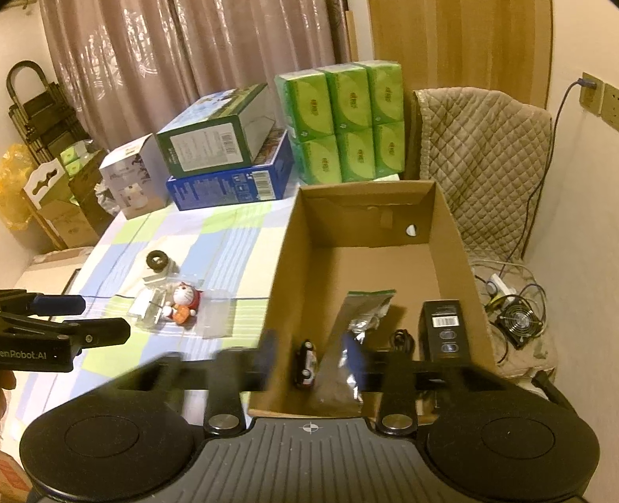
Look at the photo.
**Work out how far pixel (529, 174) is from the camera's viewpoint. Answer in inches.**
25.0

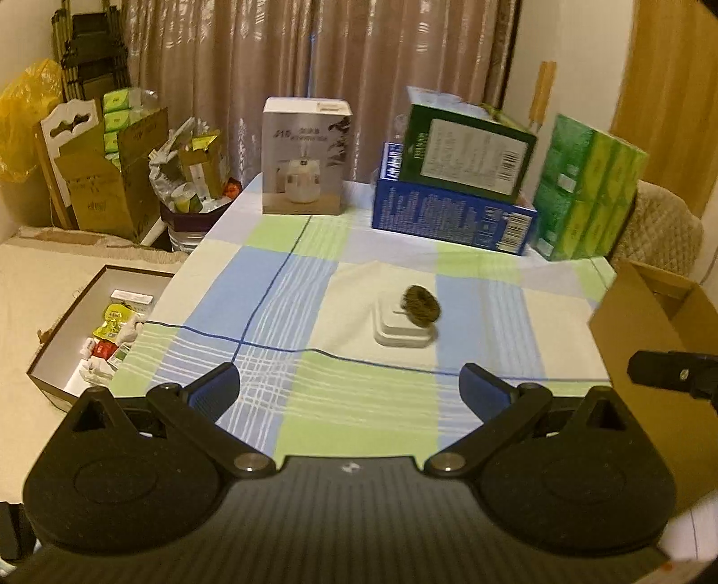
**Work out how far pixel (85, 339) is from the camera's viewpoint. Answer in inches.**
22.2

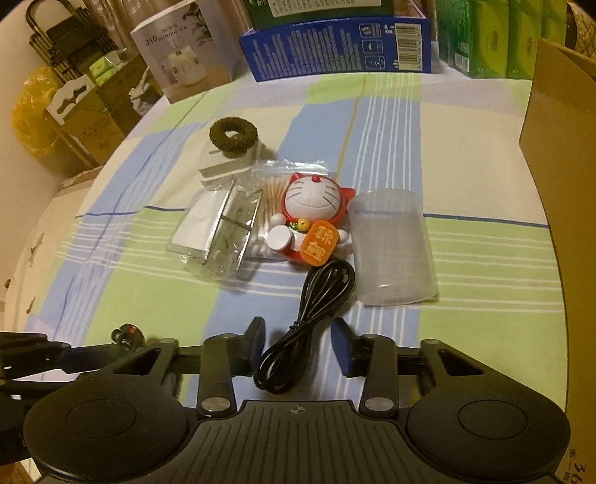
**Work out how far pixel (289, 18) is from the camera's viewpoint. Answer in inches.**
11.0

